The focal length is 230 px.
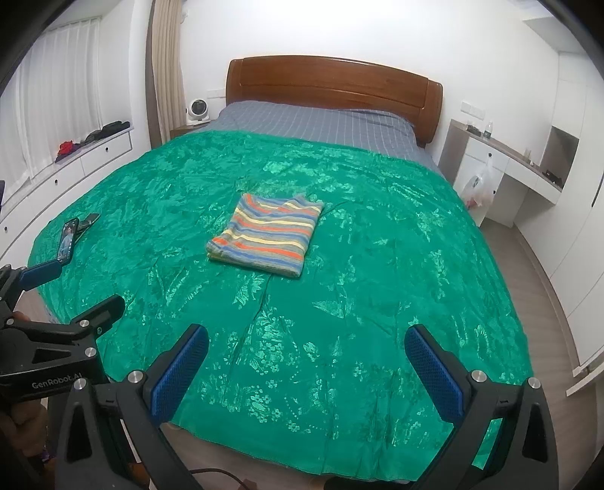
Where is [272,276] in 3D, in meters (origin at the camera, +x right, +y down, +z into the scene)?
(-0.060, 0.031, 0.425)

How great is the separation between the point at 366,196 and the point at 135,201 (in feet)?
2.437

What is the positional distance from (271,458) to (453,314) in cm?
41.1

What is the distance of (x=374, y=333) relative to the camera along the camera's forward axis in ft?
1.168

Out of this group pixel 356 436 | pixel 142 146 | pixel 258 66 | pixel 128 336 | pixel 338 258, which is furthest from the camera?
pixel 142 146

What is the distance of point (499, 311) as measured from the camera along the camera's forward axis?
393 mm

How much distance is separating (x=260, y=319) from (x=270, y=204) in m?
0.338

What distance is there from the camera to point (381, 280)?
1.446ft

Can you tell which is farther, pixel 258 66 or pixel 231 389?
pixel 258 66

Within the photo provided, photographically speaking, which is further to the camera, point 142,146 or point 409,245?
point 142,146

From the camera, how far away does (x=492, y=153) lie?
1.215 meters

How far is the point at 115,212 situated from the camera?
541mm

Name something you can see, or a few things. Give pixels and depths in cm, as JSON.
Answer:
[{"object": "green bedspread", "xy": [378, 264], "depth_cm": 47.3}, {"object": "small striped garment", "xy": [269, 235], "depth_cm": 50.3}, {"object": "plastic bag", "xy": [479, 185], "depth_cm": 135.0}]

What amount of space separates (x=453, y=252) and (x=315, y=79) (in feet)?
5.885

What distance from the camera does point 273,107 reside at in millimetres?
1529

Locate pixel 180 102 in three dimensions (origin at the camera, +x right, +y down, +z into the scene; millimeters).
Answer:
(-1372, -1726, 1849)

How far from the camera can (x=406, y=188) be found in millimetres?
777

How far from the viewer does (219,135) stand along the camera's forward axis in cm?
115.0
